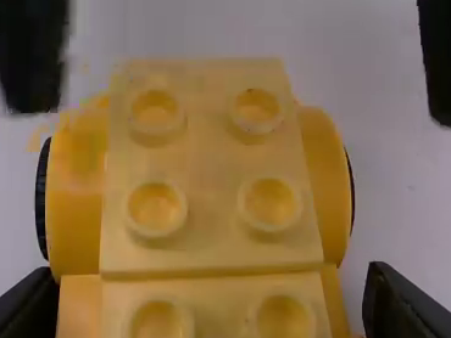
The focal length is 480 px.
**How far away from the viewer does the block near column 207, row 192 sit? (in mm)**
72 millimetres.

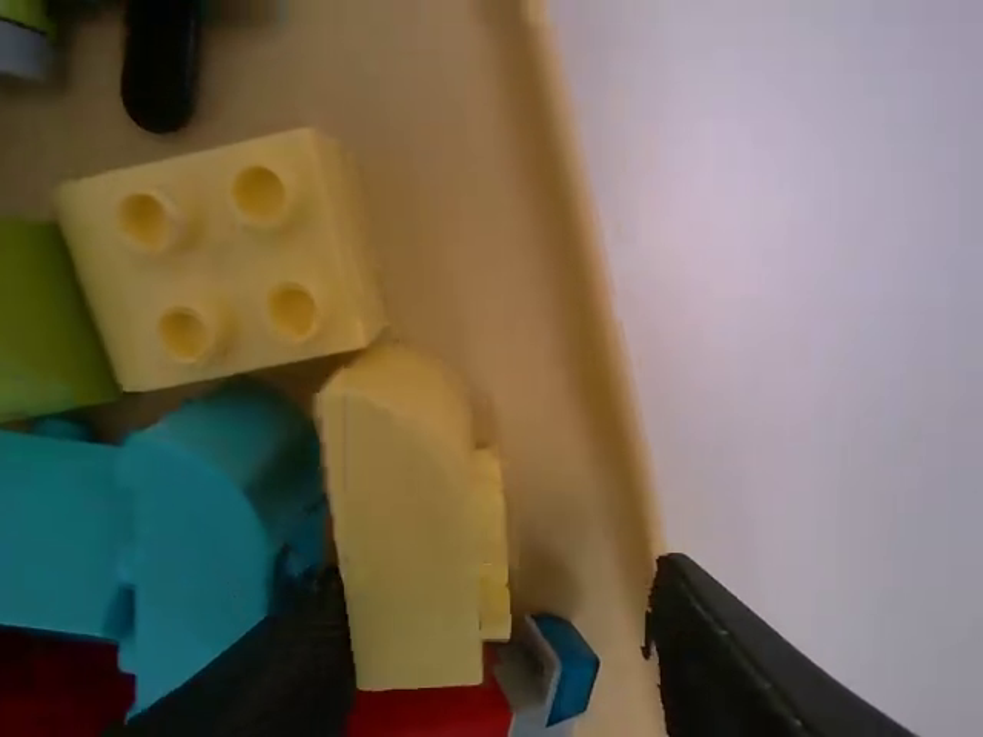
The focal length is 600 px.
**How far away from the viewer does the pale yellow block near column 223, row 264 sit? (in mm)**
86 millimetres.

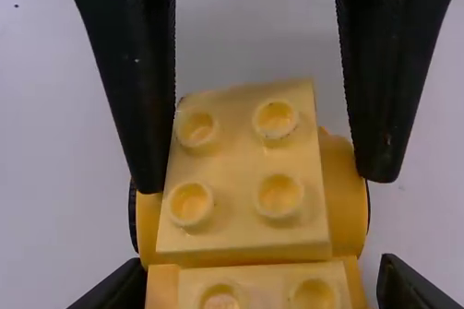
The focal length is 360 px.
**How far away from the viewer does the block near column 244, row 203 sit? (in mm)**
71 millimetres.

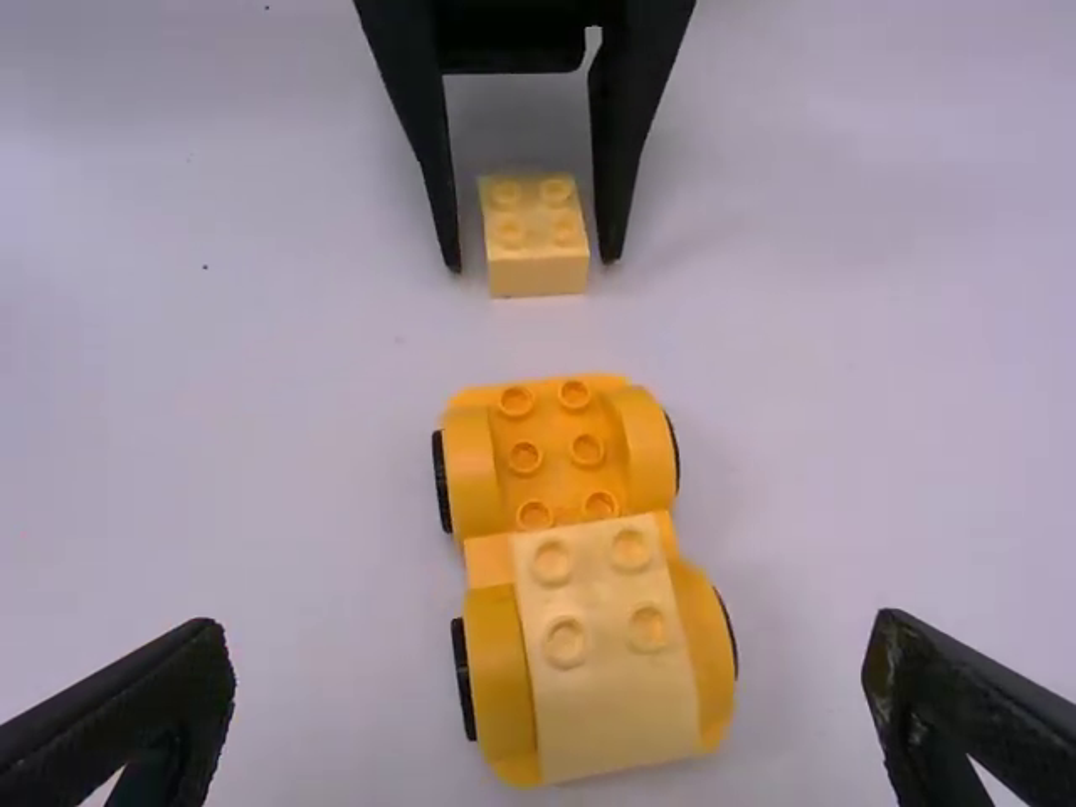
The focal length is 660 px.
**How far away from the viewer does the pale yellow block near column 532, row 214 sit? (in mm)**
210 millimetres.

